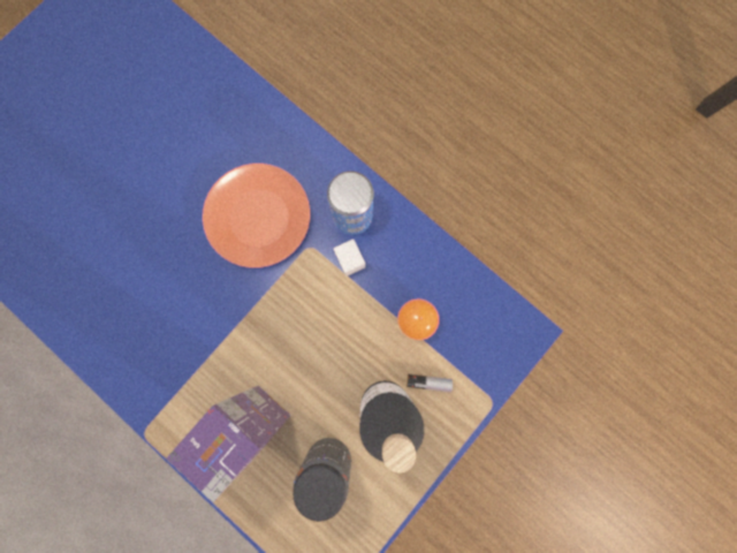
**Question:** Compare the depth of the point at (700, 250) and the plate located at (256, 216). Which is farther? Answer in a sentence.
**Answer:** Measured from the camera, the farther of the point at (700, 250) and the plate located at (256, 216) is the point at (700, 250).

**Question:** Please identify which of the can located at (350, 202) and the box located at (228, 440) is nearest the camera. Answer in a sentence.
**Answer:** Between the can located at (350, 202) and the box located at (228, 440), the one that comes first in depth is the box.

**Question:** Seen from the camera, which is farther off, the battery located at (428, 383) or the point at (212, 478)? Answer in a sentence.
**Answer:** Between the point at (212, 478) and the battery located at (428, 383), the one that lies farther from the camera is the battery located at (428, 383).

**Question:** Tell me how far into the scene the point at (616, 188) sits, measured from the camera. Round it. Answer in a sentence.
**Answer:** From the lens, the point at (616, 188) is about 157 centimeters away.

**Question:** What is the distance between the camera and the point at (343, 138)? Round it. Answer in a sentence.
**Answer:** The point at (343, 138) appears at a camera distance of 159 centimeters.

